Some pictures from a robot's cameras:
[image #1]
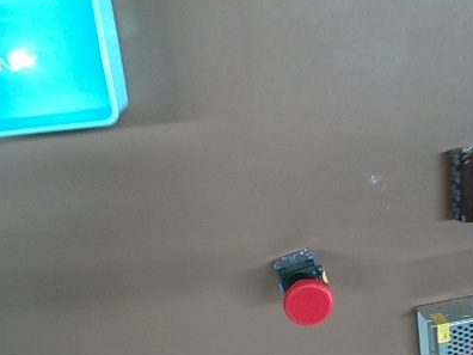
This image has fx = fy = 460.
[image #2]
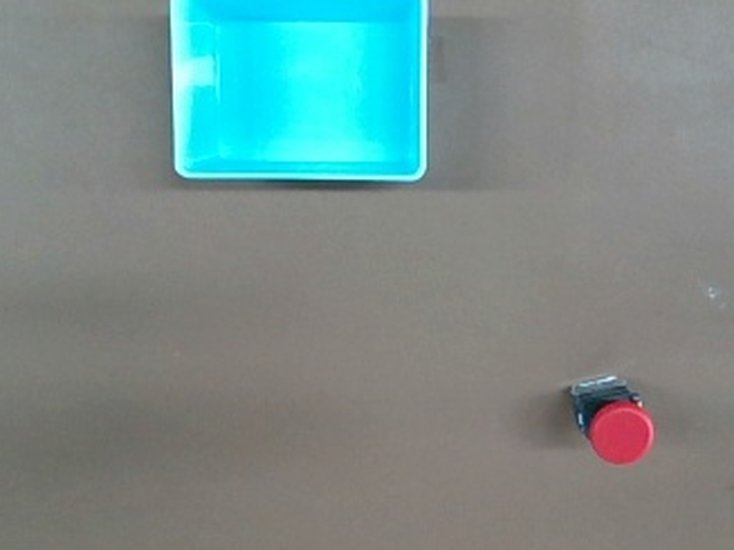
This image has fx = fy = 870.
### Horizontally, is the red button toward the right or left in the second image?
Right

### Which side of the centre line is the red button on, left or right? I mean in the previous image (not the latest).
Right

